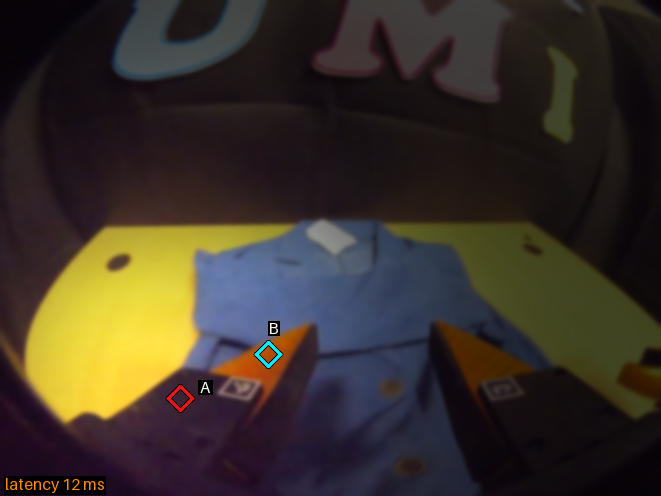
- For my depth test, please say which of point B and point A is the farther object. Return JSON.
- {"value": "point B"}
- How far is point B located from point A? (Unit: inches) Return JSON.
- {"value_in": 2.3}
